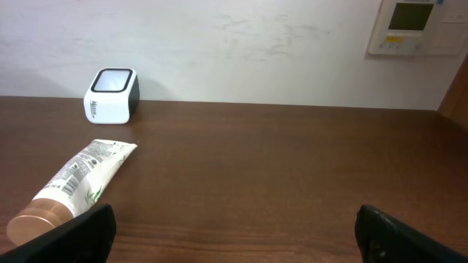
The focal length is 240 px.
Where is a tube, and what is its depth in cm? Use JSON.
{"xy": [70, 193], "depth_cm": 26.1}
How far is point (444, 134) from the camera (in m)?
0.534
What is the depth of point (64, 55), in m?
0.573
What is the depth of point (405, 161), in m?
0.433
